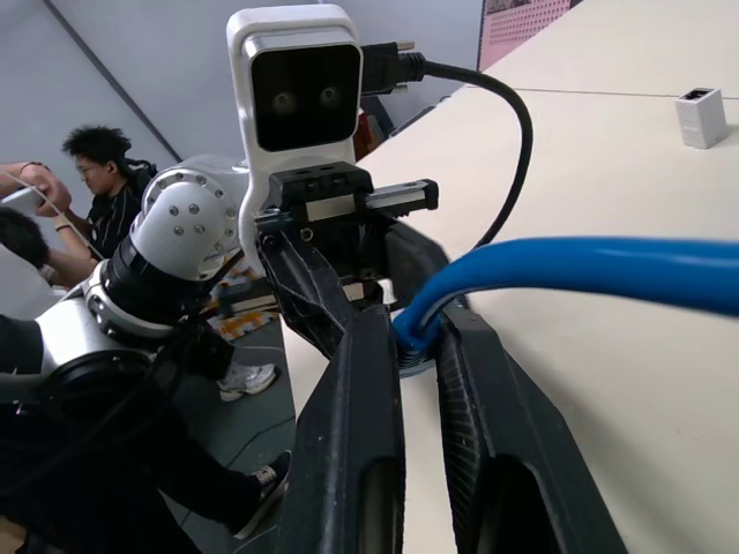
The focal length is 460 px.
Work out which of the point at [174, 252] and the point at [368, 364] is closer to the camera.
The point at [368, 364]
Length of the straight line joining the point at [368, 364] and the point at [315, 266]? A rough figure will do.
~72 mm
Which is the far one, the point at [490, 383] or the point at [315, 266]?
The point at [315, 266]
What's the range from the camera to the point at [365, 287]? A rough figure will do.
~183 mm
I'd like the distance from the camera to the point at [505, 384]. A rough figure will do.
~68 mm
